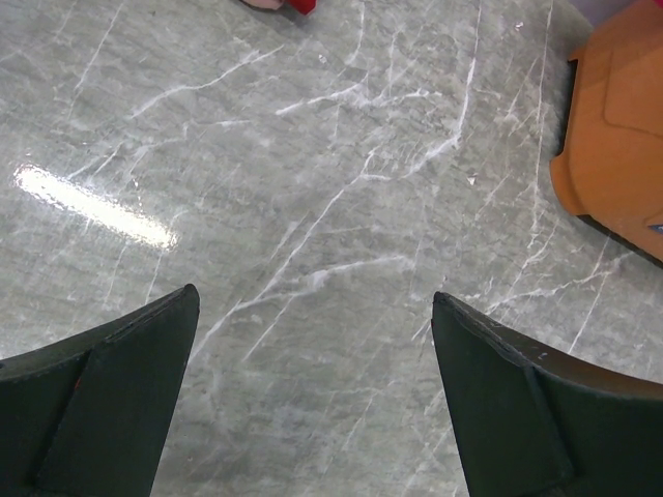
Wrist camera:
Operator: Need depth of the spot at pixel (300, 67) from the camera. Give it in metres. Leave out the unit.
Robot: 0.322
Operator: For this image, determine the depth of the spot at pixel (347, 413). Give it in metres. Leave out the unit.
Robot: 0.310
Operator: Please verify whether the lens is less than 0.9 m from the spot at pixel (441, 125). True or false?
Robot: True
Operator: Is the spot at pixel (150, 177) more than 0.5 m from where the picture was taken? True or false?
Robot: False
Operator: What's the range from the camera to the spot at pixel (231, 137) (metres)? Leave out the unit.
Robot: 0.293
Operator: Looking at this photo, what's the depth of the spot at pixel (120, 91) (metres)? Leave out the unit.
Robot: 0.264
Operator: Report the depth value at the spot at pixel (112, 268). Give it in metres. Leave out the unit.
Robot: 0.253
